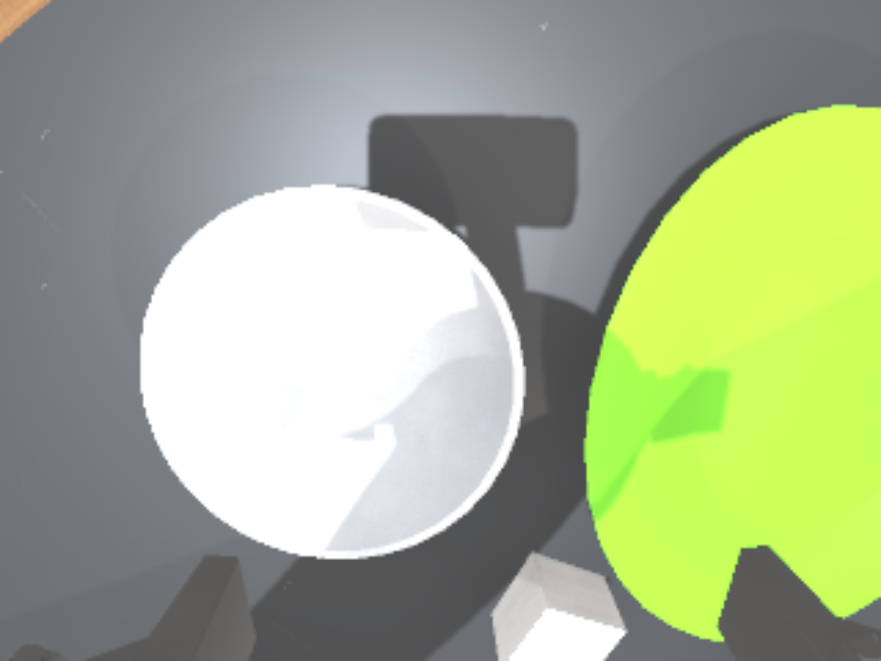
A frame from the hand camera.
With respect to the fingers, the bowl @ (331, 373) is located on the left.
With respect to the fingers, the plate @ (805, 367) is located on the right.
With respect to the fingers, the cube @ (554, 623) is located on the right.
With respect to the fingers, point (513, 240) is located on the right.
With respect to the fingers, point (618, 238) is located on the right.
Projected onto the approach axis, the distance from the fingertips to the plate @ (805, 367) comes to 0.11 m.
